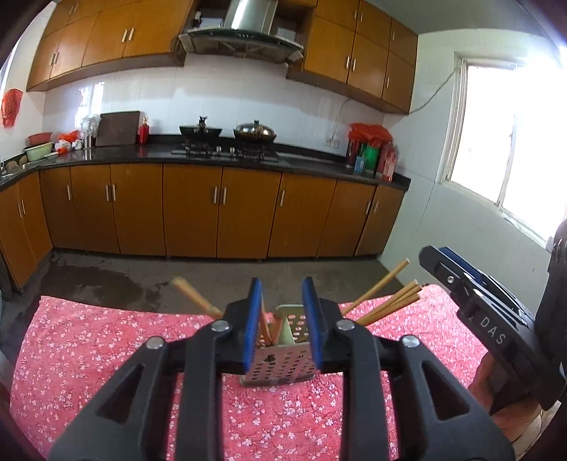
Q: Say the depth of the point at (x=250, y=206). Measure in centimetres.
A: 141.2 cm
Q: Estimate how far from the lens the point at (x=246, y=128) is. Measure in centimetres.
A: 136.3 cm
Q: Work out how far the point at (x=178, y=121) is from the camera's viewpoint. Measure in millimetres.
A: 1476 mm
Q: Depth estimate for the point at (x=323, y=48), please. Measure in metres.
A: 1.158 m
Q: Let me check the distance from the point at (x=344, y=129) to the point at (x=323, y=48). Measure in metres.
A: 0.871 m
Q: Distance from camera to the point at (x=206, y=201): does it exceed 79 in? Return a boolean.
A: False
